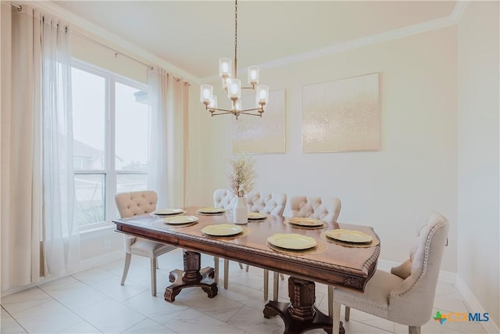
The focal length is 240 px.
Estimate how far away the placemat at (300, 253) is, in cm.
137.9
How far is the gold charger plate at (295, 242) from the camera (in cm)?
149.6
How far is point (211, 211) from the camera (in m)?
2.506
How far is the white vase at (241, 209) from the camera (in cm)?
202.3
